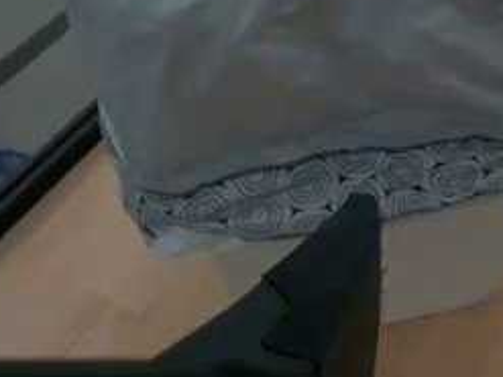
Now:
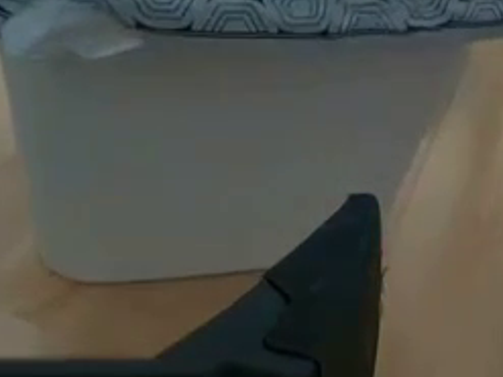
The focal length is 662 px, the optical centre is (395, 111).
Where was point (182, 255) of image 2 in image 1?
hidden
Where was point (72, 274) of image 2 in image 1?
hidden
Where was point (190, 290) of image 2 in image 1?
hidden
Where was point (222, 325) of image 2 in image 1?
on the gripper
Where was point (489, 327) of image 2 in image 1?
out of view
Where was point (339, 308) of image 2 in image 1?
on the gripper
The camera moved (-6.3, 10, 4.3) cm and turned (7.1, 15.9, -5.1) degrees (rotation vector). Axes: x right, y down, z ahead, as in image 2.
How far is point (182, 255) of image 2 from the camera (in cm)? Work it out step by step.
In image 1: hidden, so can't triangulate
Depth: about 32.5 cm
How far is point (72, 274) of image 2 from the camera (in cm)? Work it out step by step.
In image 1: hidden, so can't triangulate
Depth: about 31.7 cm
